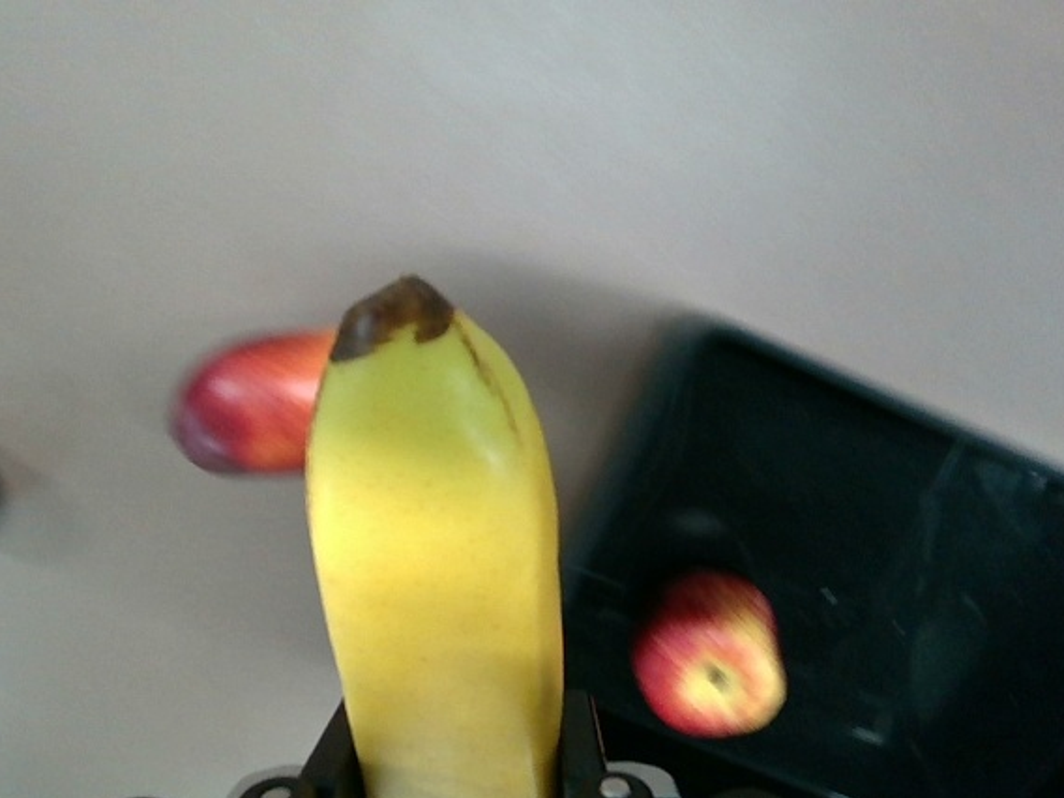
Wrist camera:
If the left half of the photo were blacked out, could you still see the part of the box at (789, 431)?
yes
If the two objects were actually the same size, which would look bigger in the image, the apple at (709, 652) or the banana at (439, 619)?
the banana
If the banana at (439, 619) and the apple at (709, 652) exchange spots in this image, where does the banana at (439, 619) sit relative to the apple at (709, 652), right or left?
right
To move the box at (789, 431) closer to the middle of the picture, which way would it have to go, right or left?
left
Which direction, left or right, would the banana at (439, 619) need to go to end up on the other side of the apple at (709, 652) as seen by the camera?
right
